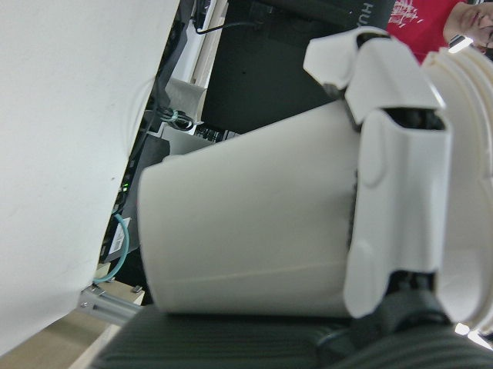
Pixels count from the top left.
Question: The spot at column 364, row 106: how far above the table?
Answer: 23.3 centimetres.

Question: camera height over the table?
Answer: 21.8 centimetres.

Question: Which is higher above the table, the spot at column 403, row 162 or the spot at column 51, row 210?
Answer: The spot at column 403, row 162.

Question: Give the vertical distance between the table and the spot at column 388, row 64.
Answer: 23.5 centimetres.

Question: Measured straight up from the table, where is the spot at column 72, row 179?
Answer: 0.0 centimetres.

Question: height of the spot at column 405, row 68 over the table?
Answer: 23.9 centimetres.

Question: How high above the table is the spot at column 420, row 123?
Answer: 24.5 centimetres.

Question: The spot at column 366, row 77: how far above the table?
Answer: 23.2 centimetres.

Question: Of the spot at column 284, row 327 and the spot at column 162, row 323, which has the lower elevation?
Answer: The spot at column 162, row 323.

